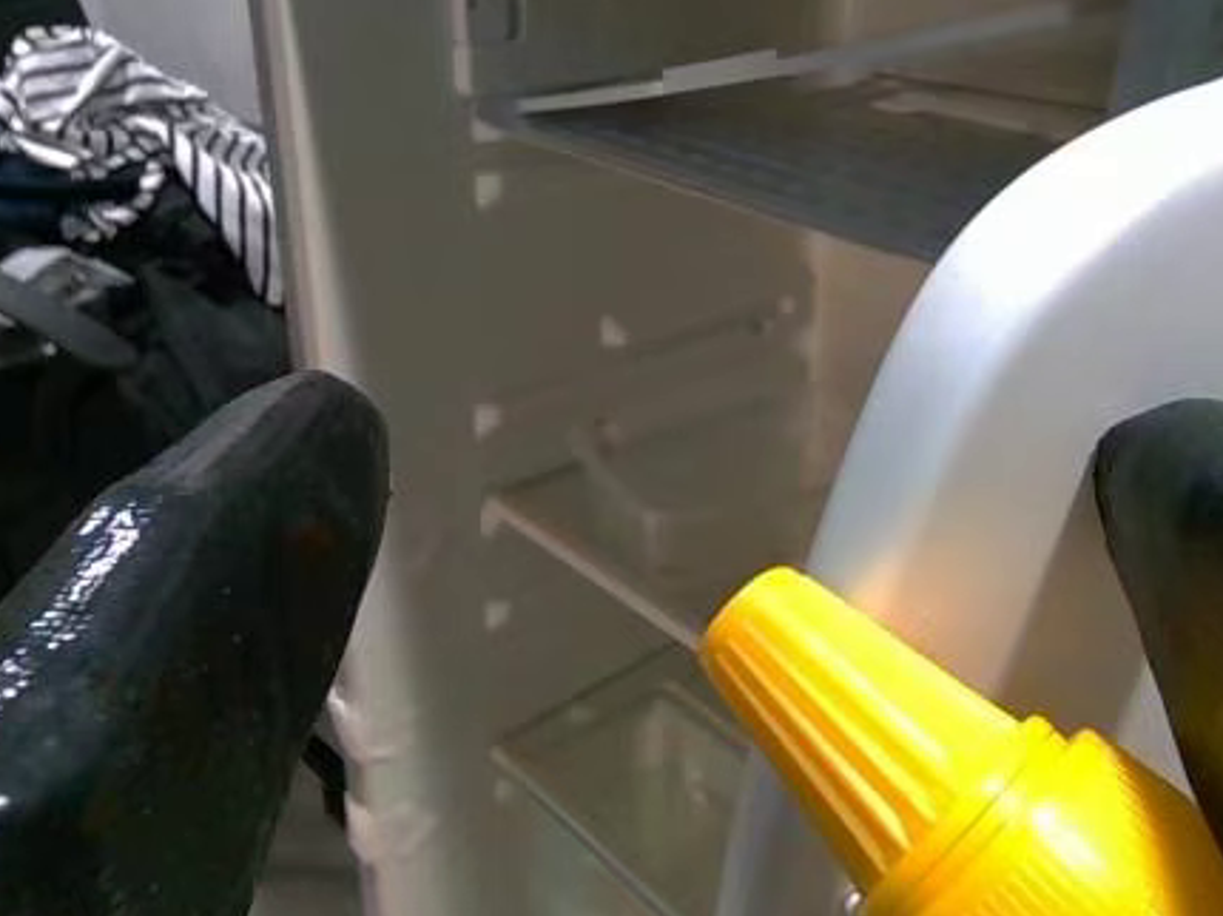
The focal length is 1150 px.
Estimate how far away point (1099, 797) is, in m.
0.080
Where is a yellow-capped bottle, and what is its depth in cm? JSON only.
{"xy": [1008, 894], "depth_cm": 7.6}
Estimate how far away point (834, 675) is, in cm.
8.8
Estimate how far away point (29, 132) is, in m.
1.152
